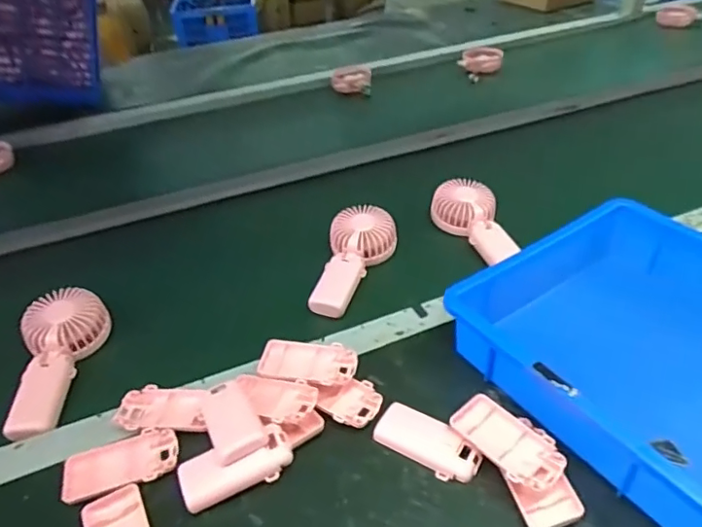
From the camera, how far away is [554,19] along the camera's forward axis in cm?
152.1

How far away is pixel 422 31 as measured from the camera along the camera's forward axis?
4.669ft

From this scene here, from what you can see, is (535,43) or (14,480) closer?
(14,480)

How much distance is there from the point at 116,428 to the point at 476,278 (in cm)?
37.6

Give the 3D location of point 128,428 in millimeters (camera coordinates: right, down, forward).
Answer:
(-203, 151, 504)

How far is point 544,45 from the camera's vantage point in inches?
50.82

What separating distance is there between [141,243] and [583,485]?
56.8 centimetres

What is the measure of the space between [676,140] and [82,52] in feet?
3.92

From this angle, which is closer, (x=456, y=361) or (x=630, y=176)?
(x=456, y=361)

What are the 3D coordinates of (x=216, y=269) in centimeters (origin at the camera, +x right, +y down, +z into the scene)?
(-20.0, 0.9, 81.7)

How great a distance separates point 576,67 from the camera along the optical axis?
1.35m

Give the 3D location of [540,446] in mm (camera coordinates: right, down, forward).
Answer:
(160, 155, 465)

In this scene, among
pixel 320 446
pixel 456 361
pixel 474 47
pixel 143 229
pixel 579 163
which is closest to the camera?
pixel 320 446

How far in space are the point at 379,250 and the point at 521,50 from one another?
0.80 metres

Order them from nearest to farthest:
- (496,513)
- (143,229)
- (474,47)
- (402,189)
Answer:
(496,513)
(143,229)
(402,189)
(474,47)

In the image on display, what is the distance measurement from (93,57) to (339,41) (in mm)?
547

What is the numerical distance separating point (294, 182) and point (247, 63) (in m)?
0.57

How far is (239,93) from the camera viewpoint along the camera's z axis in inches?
48.41

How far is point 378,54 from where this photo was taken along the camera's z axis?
53.34 inches

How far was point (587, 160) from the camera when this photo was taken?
1062mm

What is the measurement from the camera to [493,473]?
0.47 metres

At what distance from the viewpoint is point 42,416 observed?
0.54 m

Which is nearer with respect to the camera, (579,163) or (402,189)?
(402,189)
